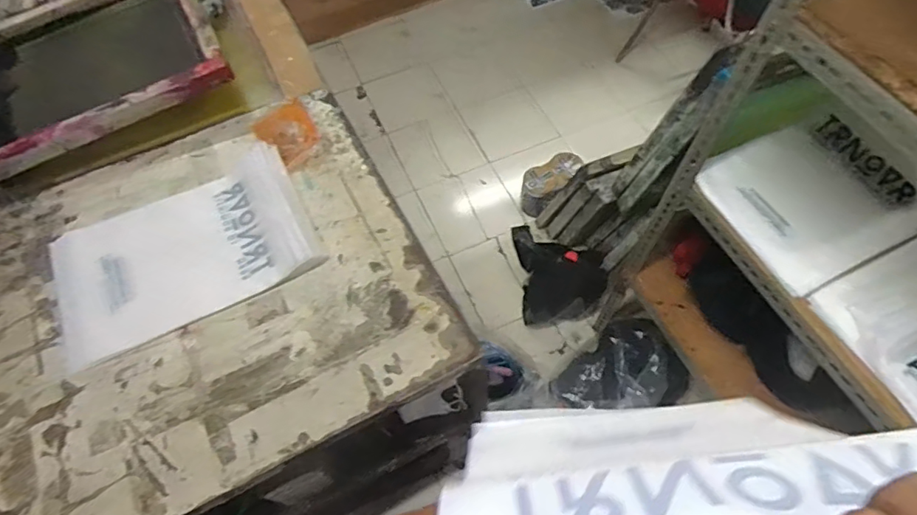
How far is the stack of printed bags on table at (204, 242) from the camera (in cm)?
84.4
